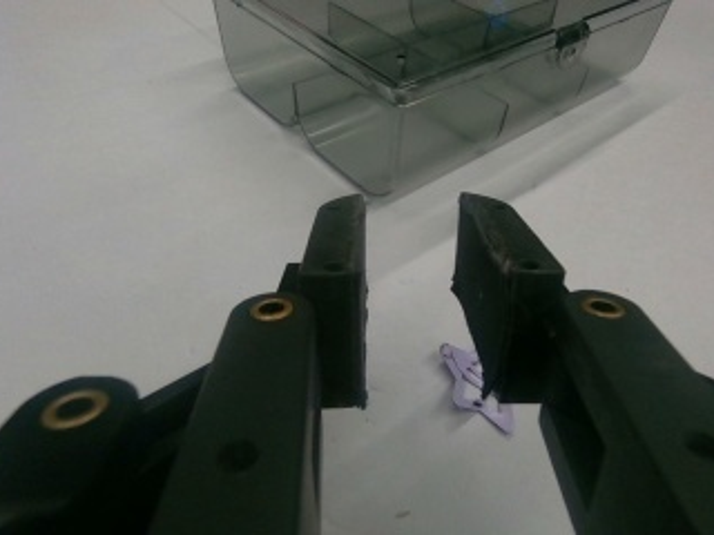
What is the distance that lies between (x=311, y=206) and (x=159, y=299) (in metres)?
0.07

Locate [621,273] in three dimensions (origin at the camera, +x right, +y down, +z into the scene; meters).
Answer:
(0.097, 0.002, 0.172)

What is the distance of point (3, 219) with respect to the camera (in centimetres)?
17.8

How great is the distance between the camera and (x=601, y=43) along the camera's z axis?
216 millimetres

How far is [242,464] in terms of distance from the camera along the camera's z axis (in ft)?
0.16

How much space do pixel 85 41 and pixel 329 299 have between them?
0.899 ft

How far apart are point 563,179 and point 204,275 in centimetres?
15.3

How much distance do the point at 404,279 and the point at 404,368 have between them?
3.5 cm

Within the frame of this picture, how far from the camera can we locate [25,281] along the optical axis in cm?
16.0

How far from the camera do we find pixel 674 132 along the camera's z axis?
0.24 m

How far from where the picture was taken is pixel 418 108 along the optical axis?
6.42 inches

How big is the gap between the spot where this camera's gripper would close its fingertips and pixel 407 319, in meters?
0.05

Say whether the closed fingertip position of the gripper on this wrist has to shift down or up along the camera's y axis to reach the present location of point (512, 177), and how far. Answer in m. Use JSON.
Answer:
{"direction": "up", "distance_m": 0.035}

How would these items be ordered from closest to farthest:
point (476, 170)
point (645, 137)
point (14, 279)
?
1. point (14, 279)
2. point (476, 170)
3. point (645, 137)

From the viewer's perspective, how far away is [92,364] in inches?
5.55

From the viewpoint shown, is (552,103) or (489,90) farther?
(552,103)

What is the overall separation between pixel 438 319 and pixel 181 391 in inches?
4.04

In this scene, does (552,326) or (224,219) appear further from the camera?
(224,219)

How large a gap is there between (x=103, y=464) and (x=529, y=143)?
0.716 ft

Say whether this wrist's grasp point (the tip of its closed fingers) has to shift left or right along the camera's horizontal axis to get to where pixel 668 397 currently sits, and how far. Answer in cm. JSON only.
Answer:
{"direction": "right", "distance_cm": 2.4}

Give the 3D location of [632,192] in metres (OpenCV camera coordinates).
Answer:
(0.120, -0.033, 0.203)

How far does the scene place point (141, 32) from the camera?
28.1 centimetres

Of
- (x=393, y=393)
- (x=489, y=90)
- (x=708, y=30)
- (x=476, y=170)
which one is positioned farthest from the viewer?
(x=708, y=30)

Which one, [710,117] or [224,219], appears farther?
[710,117]

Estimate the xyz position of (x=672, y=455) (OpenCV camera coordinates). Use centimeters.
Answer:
(3.1, 1.9, 4.6)

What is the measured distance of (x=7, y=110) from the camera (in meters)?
0.22

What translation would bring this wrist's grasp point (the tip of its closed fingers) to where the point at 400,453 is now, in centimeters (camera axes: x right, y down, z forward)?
(0.0, 5.4, 2.0)
